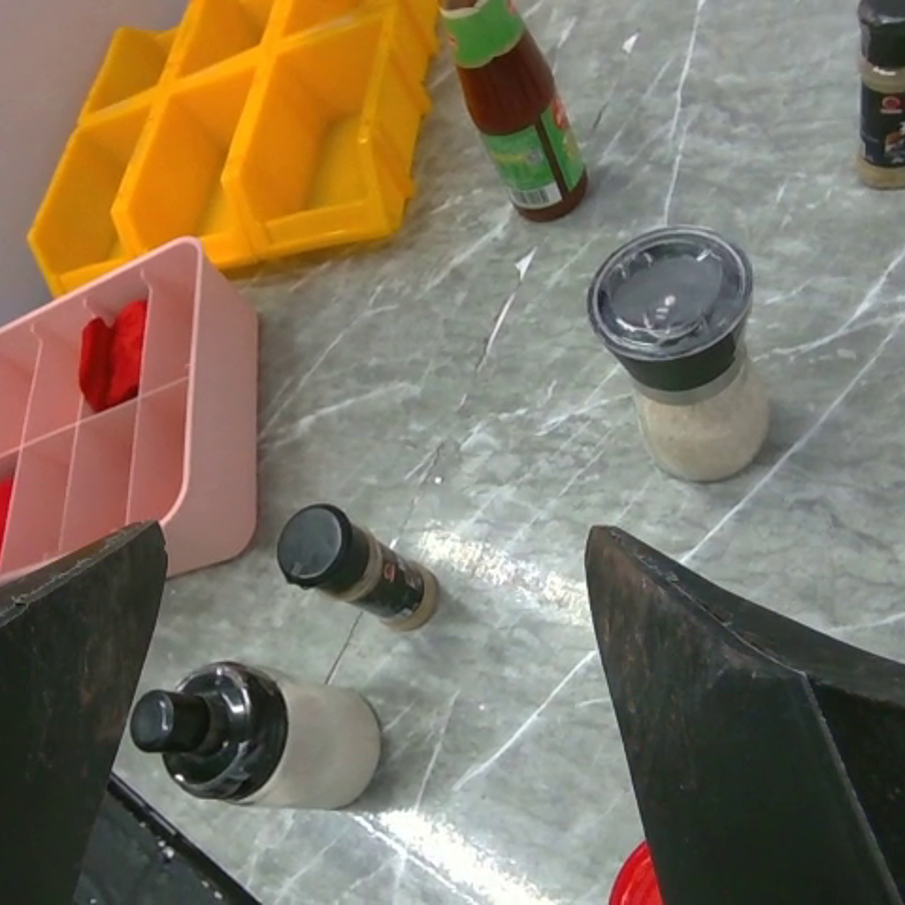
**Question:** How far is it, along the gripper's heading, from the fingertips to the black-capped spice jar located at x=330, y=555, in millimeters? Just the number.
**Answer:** 100

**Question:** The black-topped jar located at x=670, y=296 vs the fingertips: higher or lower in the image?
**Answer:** higher

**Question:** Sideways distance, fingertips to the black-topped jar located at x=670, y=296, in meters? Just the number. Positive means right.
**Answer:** +0.110

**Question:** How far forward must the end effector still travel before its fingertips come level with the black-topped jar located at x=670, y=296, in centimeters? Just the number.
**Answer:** 14.9

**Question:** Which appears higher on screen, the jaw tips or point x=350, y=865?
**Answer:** the jaw tips

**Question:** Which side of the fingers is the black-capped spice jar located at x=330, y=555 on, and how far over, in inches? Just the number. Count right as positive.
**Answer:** -1.0

